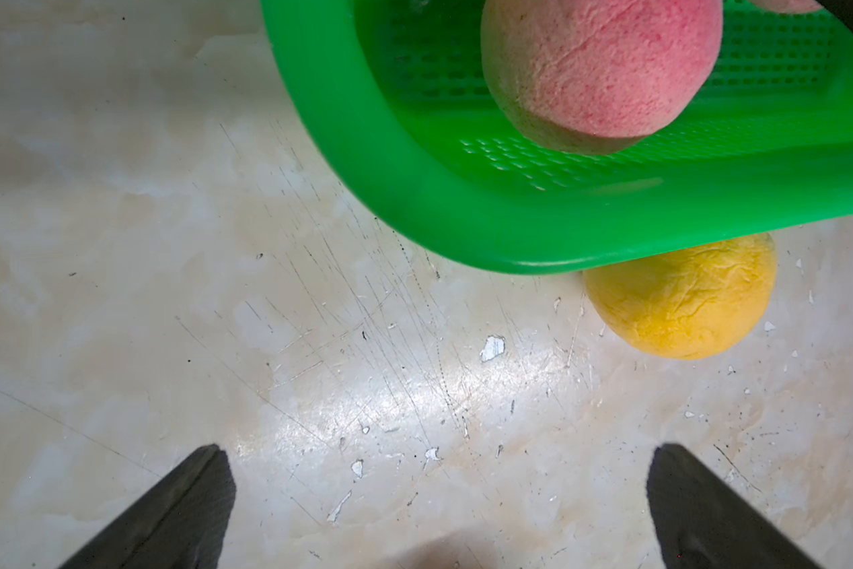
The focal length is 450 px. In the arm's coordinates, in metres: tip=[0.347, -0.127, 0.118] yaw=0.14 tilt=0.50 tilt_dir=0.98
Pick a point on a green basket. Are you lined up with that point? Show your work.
Green basket: pixel (570, 213)
Where the gripper would land: (349, 321)
Gap right in the picture ≈ 0.038 m
Gap up in the picture ≈ 0.050 m
Picture right, in the arm's axes = (cos(yaw), sin(yaw)) = (cos(0.14), sin(0.14)) = (0.990, 0.140)
Picture up, in the arm's axes = (-sin(yaw), cos(yaw)) = (-0.140, 0.990)
Move = gap right × picture right + gap up × picture up = 0.038 × (0.990, 0.140) + 0.050 × (-0.140, 0.990) = (0.031, 0.055) m
Goal = tip + move = (0.347, -0.127) + (0.031, 0.055) = (0.378, -0.072) m
Distance to move = √(0.031² + 0.055²) = 0.063 m
Lined up (within 0.02 m)? 0.063 ≥ 0.02, so no
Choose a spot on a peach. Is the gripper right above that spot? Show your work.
Peach: pixel (601, 11)
Where the gripper would land: (349, 321)
Gap right in the picture ≈ 0.050 m
Gap up in the picture ≈ 0.098 m
Picture right, in the arm's axes = (cos(yaw), sin(yaw)) = (cos(0.14), sin(0.14)) = (0.990, 0.140)
Picture up, in the arm's axes = (-sin(yaw), cos(yaw)) = (-0.140, 0.990)
Move = gap right × picture right + gap up × picture up = 0.050 × (0.990, 0.140) + 0.098 × (-0.140, 0.990) = (0.036, 0.104) m
Goal = tip + move = (0.347, -0.127) + (0.036, 0.104) = (0.383, -0.023) m
Distance to move = √(0.036² + 0.104²) = 0.110 m
Lined up (within 0.02 m)? 0.110 ≥ 0.02, so no
